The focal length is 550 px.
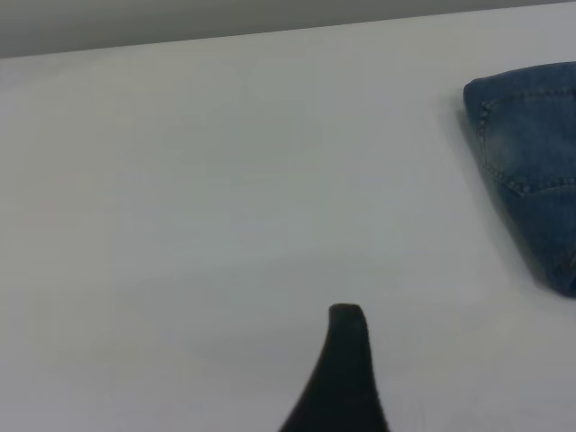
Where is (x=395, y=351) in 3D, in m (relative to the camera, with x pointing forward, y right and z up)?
(0.427, 0.078, -0.099)

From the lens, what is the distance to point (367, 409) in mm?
85

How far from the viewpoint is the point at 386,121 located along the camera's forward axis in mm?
557

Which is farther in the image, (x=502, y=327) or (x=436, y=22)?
(x=436, y=22)

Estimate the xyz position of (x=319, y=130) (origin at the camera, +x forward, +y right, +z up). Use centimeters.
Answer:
(55.7, 2.6, 9.3)

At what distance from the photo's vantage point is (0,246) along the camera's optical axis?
1.615ft

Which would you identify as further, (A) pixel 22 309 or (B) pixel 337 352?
(A) pixel 22 309

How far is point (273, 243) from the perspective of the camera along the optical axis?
0.493m

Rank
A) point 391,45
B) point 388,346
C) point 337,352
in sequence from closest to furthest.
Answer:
point 337,352
point 388,346
point 391,45

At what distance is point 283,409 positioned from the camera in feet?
1.308

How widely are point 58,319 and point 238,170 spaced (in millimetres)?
208

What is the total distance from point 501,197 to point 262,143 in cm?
23.2

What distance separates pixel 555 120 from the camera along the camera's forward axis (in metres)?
0.507

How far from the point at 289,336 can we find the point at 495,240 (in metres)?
0.195

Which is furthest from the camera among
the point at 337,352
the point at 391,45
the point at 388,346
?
the point at 391,45

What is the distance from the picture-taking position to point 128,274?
48.3 cm

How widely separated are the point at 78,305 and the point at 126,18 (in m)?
0.373

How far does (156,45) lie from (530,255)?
1.536ft

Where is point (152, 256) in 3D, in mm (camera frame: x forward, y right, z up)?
(493, -126, -31)

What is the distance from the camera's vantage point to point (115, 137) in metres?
0.572

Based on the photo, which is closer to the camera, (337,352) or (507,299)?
(337,352)

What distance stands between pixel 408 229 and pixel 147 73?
34.7 cm

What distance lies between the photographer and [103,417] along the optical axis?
0.401m
